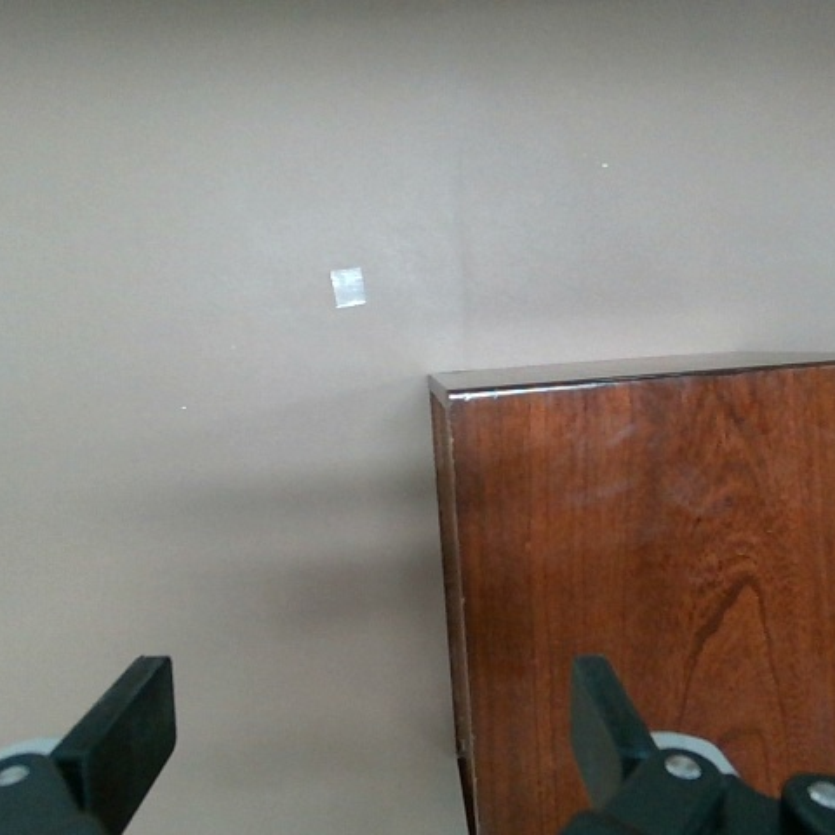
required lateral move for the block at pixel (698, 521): right
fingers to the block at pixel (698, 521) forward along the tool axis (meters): 0.202
